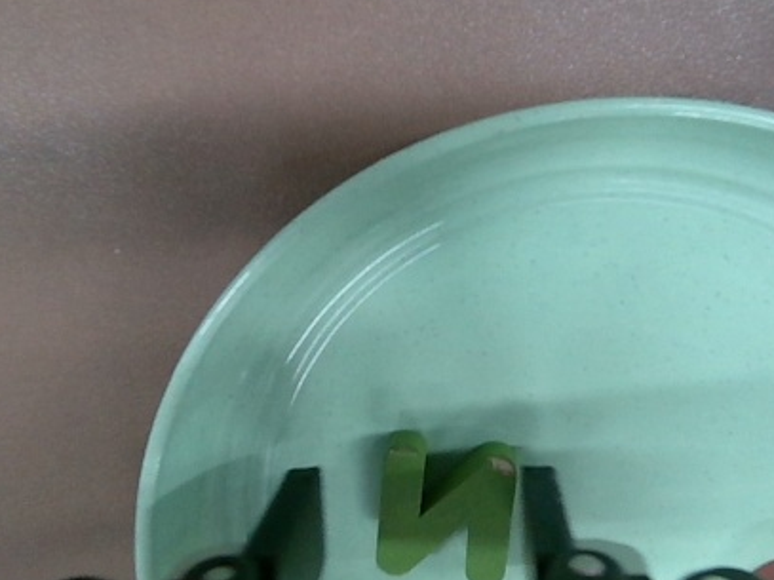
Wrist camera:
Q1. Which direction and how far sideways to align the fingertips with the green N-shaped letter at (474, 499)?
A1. right: 1.2 centimeters

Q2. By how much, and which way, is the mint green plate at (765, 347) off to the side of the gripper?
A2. right: 7.5 centimeters

